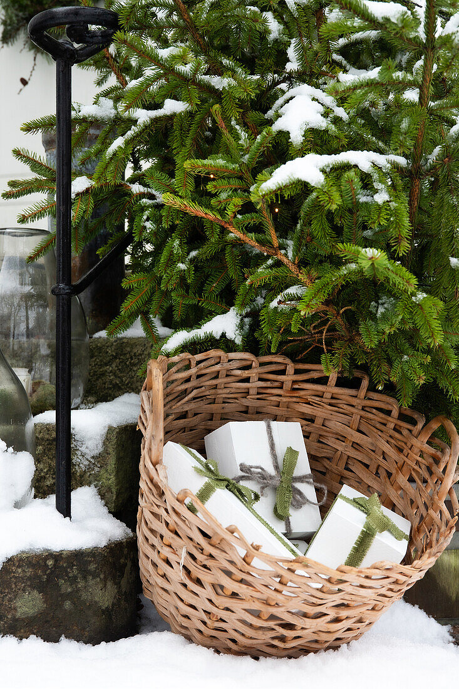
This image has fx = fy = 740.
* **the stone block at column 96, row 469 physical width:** 165mm
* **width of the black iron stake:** 108mm
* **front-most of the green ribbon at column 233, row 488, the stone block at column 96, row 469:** the green ribbon
